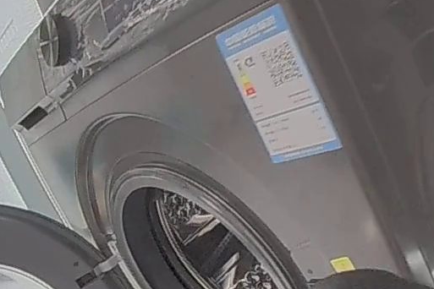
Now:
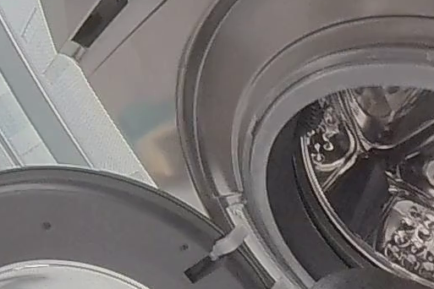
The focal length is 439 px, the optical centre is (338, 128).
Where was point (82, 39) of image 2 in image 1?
[24, 124]
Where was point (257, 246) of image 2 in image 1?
[126, 269]
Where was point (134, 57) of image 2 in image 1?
[52, 143]
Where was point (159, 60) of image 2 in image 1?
[65, 149]
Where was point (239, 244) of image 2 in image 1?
[114, 266]
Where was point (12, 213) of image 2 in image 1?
out of view
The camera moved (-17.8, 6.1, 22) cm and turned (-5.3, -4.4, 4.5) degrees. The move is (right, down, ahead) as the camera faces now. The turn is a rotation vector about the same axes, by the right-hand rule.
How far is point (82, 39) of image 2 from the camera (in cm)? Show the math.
In image 1: (24, 124)
Lens distortion: too large to triangulate
Depth by eye ≈ 38.7 cm
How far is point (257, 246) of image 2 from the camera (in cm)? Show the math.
In image 1: (126, 269)
Lens distortion: too large to triangulate
Depth by eye ≈ 43.2 cm
